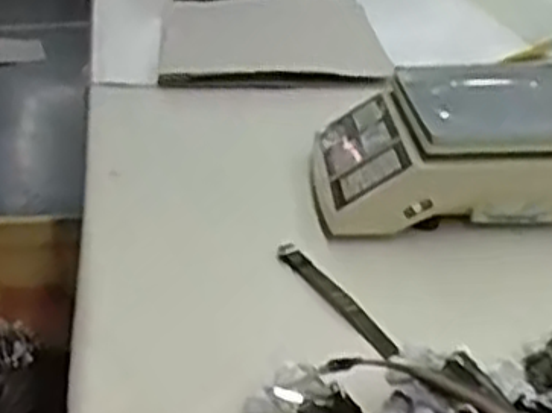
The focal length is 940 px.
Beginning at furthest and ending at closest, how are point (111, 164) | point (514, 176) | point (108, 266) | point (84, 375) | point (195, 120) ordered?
point (195, 120) > point (111, 164) > point (514, 176) > point (108, 266) > point (84, 375)

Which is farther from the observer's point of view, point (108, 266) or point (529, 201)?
point (529, 201)

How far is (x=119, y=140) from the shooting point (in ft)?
3.812

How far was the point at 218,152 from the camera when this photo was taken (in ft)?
3.735

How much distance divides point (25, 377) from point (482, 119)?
29.45 inches

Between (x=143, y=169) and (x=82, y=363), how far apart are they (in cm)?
37.1

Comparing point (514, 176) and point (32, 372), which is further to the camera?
point (32, 372)

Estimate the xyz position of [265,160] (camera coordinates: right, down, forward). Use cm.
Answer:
(-1.3, -5.5, 112.9)

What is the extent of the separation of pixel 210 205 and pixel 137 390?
0.310 meters

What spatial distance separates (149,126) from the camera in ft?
4.023

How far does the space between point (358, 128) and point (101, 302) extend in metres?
0.427

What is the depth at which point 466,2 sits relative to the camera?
2.050m

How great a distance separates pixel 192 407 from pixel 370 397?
0.141 m

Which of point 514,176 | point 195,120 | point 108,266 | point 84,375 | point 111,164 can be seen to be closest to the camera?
point 84,375

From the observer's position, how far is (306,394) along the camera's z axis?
2.393ft

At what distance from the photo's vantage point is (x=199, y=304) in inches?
33.54

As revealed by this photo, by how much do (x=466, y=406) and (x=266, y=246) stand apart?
1.222 feet

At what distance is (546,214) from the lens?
39.55 inches

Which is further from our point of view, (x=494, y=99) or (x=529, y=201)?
(x=494, y=99)

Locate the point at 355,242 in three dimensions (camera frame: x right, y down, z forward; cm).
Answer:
(8.3, 3.8, 100.6)

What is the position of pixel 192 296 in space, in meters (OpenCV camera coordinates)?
(-0.076, 0.083, 0.857)

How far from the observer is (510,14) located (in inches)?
79.74

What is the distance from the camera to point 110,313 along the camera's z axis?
81.0 cm
